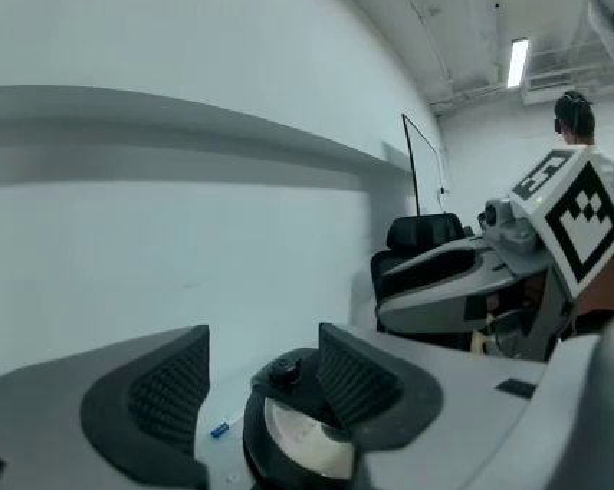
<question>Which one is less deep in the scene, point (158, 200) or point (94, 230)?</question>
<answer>point (94, 230)</answer>
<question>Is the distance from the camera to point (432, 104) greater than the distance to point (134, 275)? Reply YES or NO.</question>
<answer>YES</answer>
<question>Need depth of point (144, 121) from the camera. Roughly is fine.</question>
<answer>38 cm</answer>
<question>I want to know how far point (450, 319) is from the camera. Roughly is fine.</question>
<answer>14 cm</answer>
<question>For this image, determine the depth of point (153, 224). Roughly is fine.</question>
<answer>45 cm</answer>
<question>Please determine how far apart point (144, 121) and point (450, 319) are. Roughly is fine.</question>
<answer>64 cm</answer>
